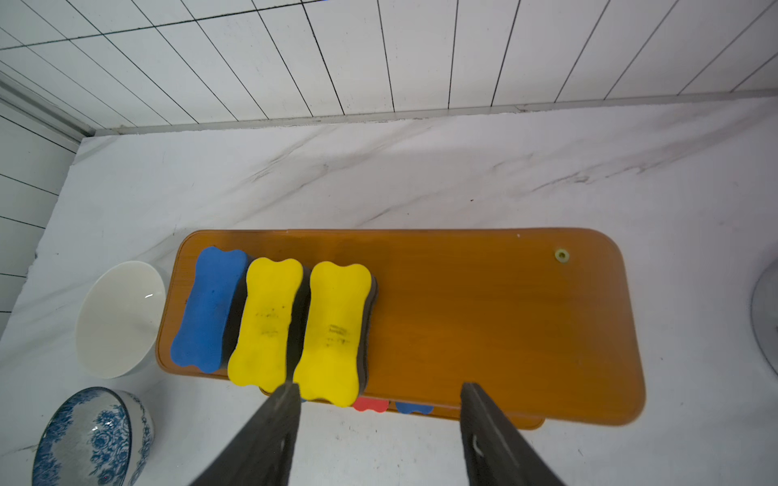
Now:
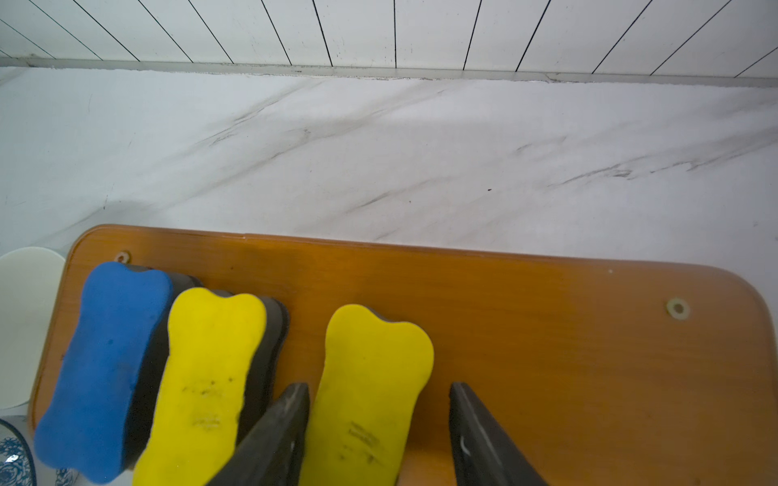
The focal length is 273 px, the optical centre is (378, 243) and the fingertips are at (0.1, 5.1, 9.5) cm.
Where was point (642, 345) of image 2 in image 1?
[539, 279]
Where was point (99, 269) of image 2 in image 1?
[205, 250]
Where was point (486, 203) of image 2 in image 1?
[470, 211]
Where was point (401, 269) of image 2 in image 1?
[387, 242]
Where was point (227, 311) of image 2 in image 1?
[280, 268]
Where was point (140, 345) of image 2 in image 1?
[230, 293]
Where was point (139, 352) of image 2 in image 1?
[229, 297]
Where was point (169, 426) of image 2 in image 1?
[248, 335]
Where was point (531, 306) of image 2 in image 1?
[468, 259]
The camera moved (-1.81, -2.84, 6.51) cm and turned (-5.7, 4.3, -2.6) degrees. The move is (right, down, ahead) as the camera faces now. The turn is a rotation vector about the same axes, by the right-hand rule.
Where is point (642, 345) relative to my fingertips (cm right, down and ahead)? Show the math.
In image 1: (539, 279)
Lens distortion: small
Corrected for the turn = (539, 279) rotated by (5.7, -4.3, 2.6) degrees = (510, 257)
Shift in x = 510 - 642 = -132 px
Pixels from centre = 510 - 378 = 132 px
Depth = (focal length · move right - pixels from centre · move ahead) / shift = (273 · (-1.81) - 132 · 6.51) / (-132) = (-494.13 - 859.32) / (-132) = -1353.45 / (-132) = 10.3 cm
Right of the camera ≈ 10.0 cm
Down from the camera ≈ 3.6 cm
Offset = (right, down, depth) - fingertips = (10.0, 3.6, 10.3) - (0.1, 5.1, 9.5) = (9.9, -1.5, 0.8) cm
Between the fingers? no
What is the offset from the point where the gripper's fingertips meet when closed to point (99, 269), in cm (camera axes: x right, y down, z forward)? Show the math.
In image 1: (205, 250)
Lens distortion: small
Corrected for the turn = (205, 250) rotated by (5.7, -4.3, 2.6) degrees = (174, 214)
Shift in x = 174 - 99 = 75 px
Pixels from centre = 174 - 378 = -204 px
Depth = (focal length · move right - pixels from centre · move ahead) / shift = (273 · (-1.81) - (-204) · 6.51) / 75 = (-494.13 - (-1328.04)) / 75 = 833.91 / 75 = 11.1 cm
Right of the camera = (x - centre x) · depth / focal length = (99 - 378) · 11.1 / 273 = -11.3 cm
Down from the camera = (y - centre y) · depth / focal length = (269 - 243) · 11.1 / 273 = 1.1 cm
Offset = (right, down, depth) - fingertips = (-11.3, 1.1, 11.1) - (0.1, 5.1, 9.5) = (-11.4, -4.0, 1.6) cm
Between the fingers? no
